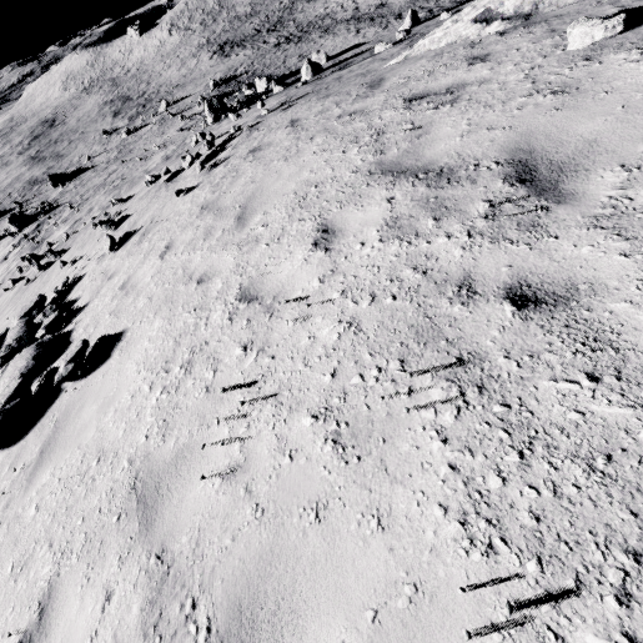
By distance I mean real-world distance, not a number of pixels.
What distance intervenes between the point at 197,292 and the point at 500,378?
409 centimetres

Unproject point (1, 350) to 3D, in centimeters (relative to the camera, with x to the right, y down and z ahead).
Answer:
(-701, 64, 855)

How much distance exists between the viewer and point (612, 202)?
108 inches

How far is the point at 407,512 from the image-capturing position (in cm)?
195

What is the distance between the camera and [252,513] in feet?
7.97

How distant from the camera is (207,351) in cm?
409

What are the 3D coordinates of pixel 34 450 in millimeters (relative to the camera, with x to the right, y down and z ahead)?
(-3648, 1638, 4913)

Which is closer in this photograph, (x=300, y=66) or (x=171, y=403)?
(x=171, y=403)

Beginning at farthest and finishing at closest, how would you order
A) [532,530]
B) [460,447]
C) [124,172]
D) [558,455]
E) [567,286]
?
1. [124,172]
2. [567,286]
3. [460,447]
4. [558,455]
5. [532,530]

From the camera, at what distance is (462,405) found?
2217 mm

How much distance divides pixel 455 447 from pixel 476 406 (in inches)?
10.4

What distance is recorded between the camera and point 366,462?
225 centimetres

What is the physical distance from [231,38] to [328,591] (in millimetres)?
86616

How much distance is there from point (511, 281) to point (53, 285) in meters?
13.3

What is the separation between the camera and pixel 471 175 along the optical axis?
3784 mm

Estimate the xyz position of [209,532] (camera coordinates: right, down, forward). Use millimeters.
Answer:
(-730, 1371, 2521)

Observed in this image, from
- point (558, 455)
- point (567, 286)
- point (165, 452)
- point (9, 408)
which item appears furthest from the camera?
point (9, 408)

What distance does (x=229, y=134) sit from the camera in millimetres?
14172

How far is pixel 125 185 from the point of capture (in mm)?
20319

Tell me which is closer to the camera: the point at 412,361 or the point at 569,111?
the point at 412,361

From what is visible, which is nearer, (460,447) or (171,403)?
(460,447)

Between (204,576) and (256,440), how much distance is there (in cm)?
88

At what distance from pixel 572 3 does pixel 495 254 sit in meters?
6.05
